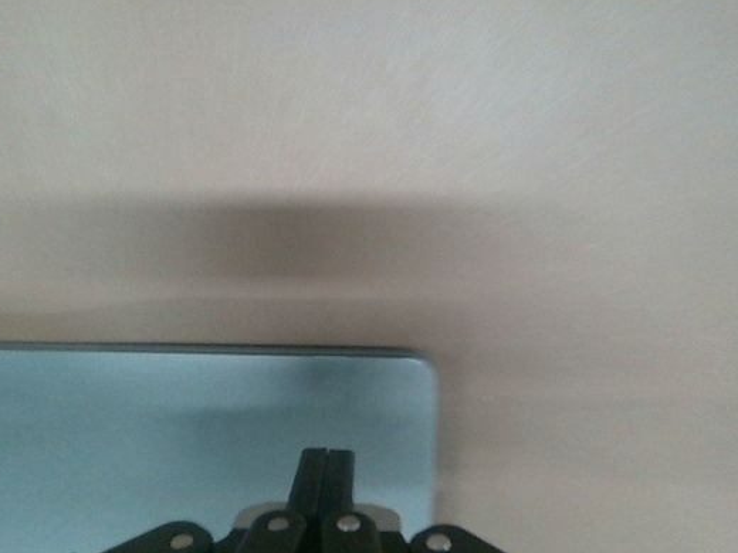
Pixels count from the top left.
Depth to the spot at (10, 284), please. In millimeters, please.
Estimated at 215 mm.

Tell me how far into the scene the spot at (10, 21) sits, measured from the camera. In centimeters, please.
Estimated at 19.6 cm.

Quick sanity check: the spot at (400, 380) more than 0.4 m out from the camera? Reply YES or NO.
NO

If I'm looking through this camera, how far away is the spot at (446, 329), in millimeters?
I'd say 213 mm.

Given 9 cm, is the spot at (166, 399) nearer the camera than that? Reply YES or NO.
NO

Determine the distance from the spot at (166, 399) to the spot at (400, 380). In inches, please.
I get 3.6 in.

